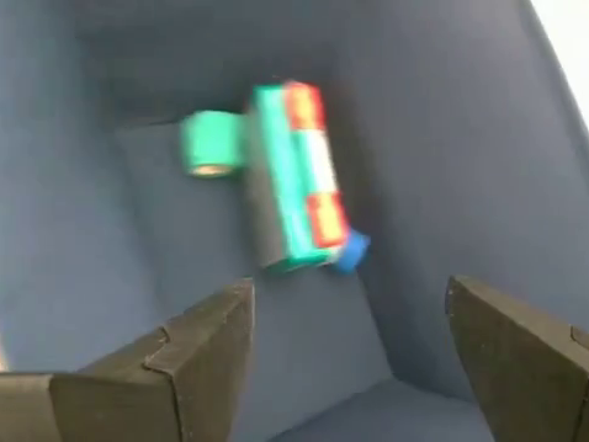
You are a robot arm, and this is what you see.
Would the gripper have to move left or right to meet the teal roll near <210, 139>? Left.
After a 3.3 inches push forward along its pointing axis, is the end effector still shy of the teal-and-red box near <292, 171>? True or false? True.
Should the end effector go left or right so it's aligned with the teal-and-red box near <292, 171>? Left.
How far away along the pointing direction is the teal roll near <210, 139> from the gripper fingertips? 11.3 inches.
